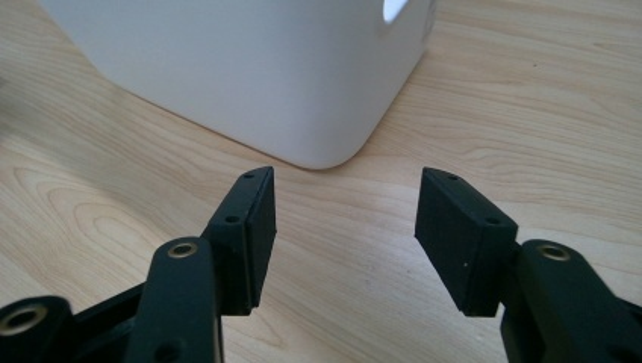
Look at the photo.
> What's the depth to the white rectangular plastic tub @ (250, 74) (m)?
approx. 0.161 m
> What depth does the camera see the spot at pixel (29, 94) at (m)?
approx. 0.301 m
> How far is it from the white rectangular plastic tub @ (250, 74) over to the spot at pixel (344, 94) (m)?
approx. 0.047 m
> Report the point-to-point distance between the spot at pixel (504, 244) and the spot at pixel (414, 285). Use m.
approx. 0.108 m
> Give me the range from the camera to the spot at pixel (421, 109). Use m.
approx. 0.235 m
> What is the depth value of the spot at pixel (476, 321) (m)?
approx. 0.159 m
